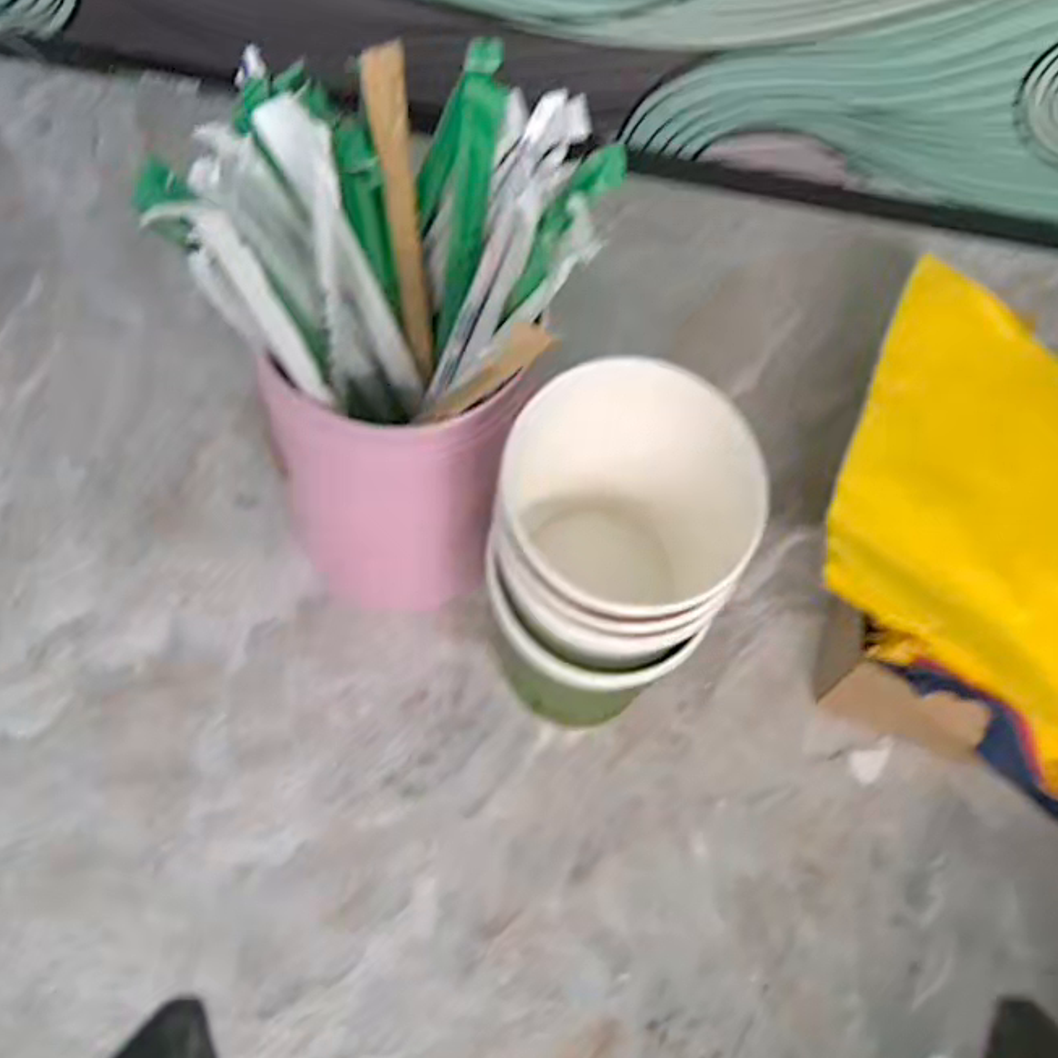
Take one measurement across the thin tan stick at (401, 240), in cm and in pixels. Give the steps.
Physical size ≈ 11.4 cm
Edges: (380, 46), (415, 364)
Apparent size = √((415 − 380)² + (364 − 46)²) = 320 px
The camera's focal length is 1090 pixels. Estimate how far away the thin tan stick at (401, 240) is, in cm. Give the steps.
Depth = focal length × physical size / apparent size = 1090 × 11.4 / 320 = 38.8 cm
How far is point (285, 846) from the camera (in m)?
0.450
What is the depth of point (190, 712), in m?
0.469
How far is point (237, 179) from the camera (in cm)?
34.9
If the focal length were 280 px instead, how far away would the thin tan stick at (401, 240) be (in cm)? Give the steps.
Depth = focal length × physical size / apparent size = 280 × 11.4 / 320 = 10.0 cm
